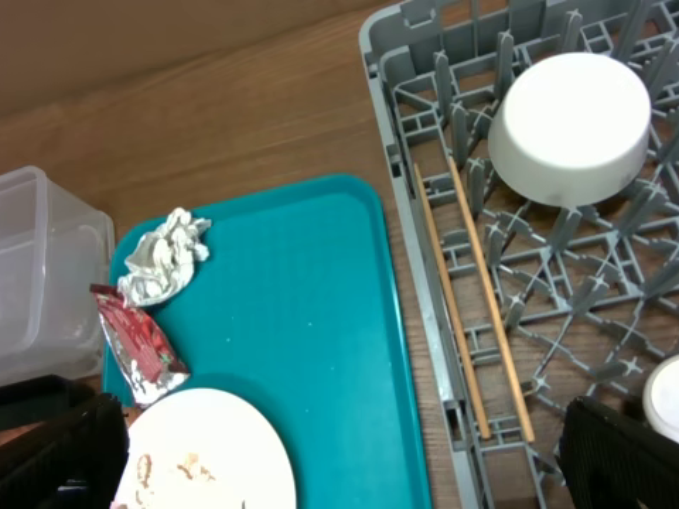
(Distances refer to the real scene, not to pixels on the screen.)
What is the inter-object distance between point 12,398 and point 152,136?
33.0 cm

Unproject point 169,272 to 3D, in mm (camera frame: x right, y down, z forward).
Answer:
(-169, 18, 456)

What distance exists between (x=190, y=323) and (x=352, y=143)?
24.7 centimetres

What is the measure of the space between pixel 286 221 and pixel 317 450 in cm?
21.8

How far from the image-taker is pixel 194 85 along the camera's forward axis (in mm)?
572

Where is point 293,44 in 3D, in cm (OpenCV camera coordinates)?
(-5.5, -25.1, 54.6)

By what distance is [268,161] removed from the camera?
1.649 feet

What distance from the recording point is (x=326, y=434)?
390 millimetres

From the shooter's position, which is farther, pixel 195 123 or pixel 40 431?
pixel 195 123

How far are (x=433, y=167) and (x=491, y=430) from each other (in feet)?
0.773

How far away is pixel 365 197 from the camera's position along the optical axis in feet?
1.450

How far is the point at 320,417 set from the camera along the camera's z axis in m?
0.396

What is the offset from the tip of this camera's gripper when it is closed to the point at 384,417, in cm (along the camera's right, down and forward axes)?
(3.7, 10.1, 28.6)

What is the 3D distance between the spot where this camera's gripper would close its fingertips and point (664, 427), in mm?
235

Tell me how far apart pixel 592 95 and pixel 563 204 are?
0.259 ft

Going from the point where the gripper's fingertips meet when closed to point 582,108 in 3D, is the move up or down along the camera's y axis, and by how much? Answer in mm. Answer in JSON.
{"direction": "up", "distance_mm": 138}

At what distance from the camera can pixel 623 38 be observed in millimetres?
381

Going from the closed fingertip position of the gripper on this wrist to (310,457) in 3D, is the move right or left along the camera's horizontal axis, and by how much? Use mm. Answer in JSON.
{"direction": "left", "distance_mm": 25}

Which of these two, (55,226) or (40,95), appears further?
(40,95)

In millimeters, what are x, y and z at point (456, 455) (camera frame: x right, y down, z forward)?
(69, 119, 269)

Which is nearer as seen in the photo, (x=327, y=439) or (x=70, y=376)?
(x=327, y=439)

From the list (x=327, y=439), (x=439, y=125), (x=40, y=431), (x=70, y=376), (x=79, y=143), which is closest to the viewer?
(x=40, y=431)

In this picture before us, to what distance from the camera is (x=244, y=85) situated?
21.61 inches

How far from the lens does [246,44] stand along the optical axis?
1.866 feet

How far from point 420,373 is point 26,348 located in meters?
0.332

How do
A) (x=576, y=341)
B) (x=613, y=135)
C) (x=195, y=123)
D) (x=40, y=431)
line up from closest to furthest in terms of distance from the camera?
(x=40, y=431)
(x=613, y=135)
(x=576, y=341)
(x=195, y=123)

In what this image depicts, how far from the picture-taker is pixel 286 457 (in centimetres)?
37.8
